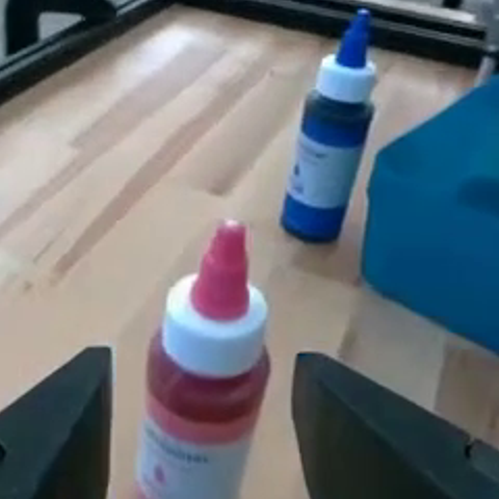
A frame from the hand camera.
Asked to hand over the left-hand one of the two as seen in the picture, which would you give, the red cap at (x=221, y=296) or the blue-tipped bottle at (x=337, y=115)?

The red cap.

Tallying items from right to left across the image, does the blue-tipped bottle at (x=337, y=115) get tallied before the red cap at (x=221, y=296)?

Yes.

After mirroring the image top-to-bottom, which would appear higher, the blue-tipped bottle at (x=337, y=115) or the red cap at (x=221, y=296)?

The red cap.

